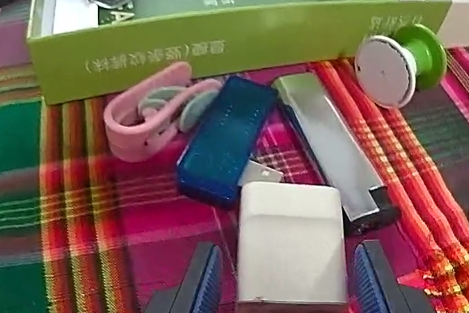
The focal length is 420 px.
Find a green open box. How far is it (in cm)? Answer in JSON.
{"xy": [218, 48], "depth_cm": 17.1}
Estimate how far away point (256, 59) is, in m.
0.185
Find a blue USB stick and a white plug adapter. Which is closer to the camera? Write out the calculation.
Blue USB stick: at (226, 139), depth ≈ 14.6 cm
White plug adapter: at (292, 251), depth ≈ 11.9 cm
Compare the depths: 11.9 < 14.6
Closer: white plug adapter
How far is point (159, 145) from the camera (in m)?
0.151
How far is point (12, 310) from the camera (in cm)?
10.7
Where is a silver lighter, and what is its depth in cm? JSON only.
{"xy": [335, 144], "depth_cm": 16.1}
